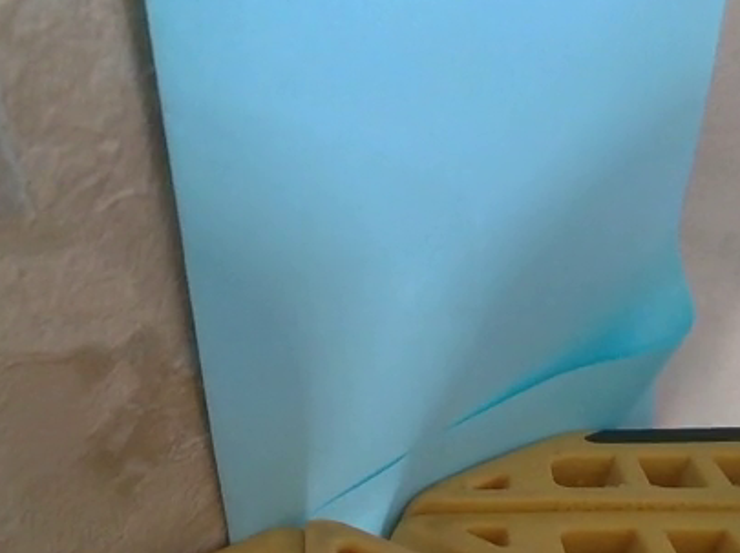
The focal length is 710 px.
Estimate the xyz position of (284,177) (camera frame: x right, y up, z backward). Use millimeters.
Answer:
(-9, 10, -71)

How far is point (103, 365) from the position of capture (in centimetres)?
6.4

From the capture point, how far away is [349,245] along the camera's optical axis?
0.081 metres

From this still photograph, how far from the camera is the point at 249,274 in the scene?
0.072 metres

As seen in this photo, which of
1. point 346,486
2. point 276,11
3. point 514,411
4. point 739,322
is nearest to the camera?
point 276,11

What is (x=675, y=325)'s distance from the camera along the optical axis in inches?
5.79

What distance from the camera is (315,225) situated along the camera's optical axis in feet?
0.249

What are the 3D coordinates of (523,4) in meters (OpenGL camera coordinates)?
(0.018, 0.032, -0.087)

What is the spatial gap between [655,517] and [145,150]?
83 millimetres

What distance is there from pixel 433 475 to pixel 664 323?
0.063m

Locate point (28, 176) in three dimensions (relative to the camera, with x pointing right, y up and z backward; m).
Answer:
(-0.027, 0.008, -0.053)

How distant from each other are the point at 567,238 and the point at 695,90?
0.115ft

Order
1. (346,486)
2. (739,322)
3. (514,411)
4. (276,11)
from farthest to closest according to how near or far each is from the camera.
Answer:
1. (739,322)
2. (514,411)
3. (346,486)
4. (276,11)

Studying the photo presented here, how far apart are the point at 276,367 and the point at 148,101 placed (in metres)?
0.033

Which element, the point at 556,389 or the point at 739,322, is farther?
the point at 739,322

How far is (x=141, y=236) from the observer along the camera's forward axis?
2.44 inches

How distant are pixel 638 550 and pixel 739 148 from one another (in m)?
0.085

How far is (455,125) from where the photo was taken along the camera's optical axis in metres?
0.086

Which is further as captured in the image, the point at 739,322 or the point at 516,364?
the point at 739,322

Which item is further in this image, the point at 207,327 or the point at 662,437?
the point at 662,437

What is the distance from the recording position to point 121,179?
59 millimetres

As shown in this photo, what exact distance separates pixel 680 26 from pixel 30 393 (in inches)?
4.09

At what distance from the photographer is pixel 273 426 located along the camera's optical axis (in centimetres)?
8.2
